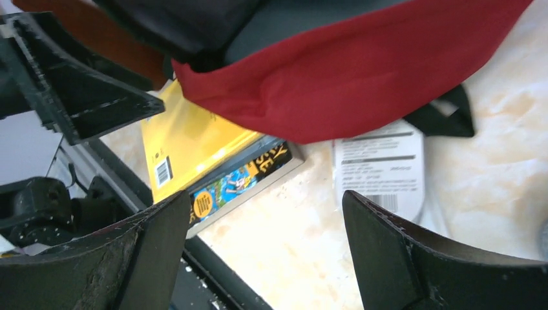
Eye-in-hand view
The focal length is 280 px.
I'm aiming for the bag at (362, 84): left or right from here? right
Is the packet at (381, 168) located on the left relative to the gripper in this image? no
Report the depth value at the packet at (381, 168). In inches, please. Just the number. 9.4
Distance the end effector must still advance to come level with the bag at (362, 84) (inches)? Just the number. 4.1
